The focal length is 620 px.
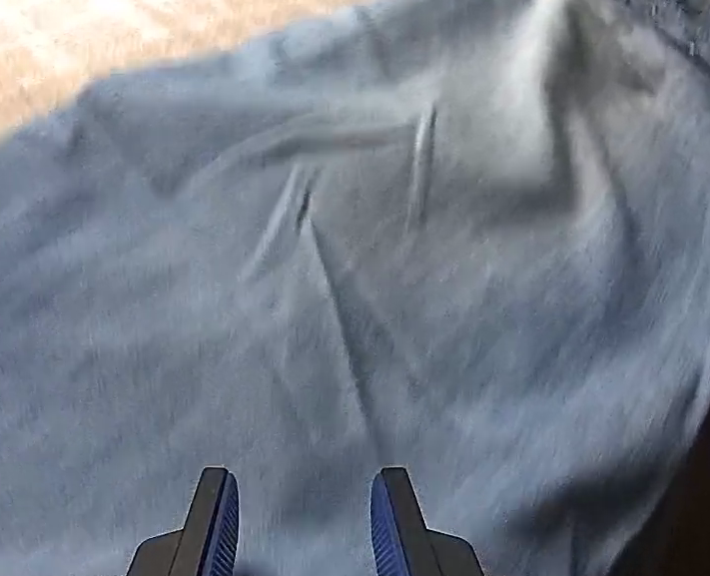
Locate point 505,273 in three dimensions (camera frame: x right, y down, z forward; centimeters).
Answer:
(4.7, -0.5, 18.7)

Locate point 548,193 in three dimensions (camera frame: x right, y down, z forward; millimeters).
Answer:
(70, -35, 213)

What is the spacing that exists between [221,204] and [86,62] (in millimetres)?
116

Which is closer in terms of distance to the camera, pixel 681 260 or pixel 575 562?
pixel 575 562

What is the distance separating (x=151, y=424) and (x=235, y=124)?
106 millimetres

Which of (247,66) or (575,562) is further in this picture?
(247,66)

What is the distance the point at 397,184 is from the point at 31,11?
210mm

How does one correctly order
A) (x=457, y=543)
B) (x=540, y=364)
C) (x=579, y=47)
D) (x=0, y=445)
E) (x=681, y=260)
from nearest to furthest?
(x=457, y=543) < (x=0, y=445) < (x=540, y=364) < (x=681, y=260) < (x=579, y=47)

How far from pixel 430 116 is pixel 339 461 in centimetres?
13.4

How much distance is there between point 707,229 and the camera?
23.1cm

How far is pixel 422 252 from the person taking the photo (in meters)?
0.183

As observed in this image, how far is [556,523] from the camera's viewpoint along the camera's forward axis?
137 mm

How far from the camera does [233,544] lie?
10.6 centimetres

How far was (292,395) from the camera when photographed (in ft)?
0.481

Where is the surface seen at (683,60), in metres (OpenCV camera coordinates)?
(0.216, -0.151, 0.343)

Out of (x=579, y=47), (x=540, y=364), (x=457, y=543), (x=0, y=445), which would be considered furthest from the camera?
(x=579, y=47)

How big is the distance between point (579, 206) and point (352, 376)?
11.6 cm

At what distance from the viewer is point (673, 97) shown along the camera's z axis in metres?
0.301

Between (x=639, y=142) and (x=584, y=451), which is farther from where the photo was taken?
(x=639, y=142)

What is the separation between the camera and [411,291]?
0.174 metres

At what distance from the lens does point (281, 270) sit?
0.167m

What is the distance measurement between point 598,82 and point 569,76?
0.91 inches

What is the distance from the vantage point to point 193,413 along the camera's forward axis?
0.139 metres
